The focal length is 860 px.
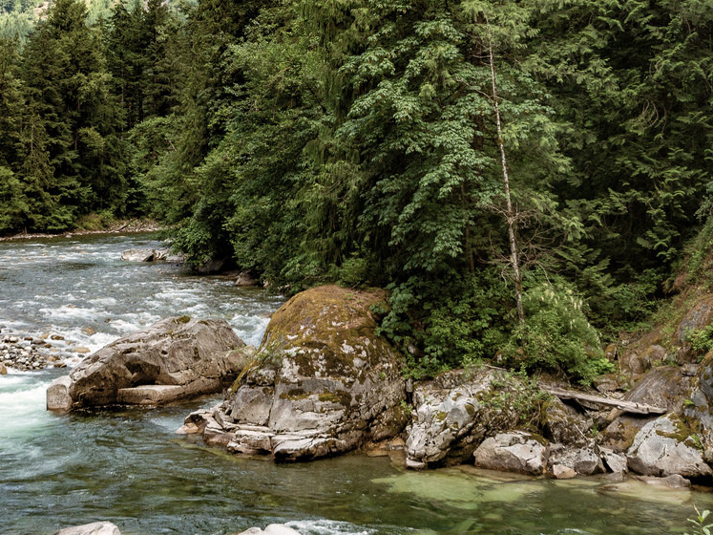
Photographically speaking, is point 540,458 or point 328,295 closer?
point 540,458

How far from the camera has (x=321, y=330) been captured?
16.9m

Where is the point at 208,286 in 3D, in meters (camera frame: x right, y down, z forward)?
(-5.44, 0.55, 31.08)

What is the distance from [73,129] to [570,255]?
4841 cm

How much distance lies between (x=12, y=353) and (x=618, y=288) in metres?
14.5

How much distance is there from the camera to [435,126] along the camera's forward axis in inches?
651

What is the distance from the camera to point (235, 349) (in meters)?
20.2

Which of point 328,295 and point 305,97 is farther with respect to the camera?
point 305,97

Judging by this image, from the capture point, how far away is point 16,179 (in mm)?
56043

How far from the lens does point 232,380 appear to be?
1939 cm

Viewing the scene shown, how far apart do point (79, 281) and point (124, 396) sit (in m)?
16.1

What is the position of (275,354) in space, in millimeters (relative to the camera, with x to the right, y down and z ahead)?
(-1614, 1565, 16755)

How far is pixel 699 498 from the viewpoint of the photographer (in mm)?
13593

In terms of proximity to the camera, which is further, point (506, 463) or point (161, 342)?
point (161, 342)

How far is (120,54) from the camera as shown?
67.0 metres

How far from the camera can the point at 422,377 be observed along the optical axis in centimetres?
1721

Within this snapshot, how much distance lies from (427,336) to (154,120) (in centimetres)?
3462

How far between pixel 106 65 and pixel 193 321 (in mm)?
50800

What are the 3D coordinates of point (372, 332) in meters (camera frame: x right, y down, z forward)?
(0.24, 1.16, 17.33)

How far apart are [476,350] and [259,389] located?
13.8ft

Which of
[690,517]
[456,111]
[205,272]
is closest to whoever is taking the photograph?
[690,517]

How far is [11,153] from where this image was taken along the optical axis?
5679 cm

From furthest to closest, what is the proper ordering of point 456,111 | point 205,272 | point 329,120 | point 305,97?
1. point 205,272
2. point 305,97
3. point 329,120
4. point 456,111
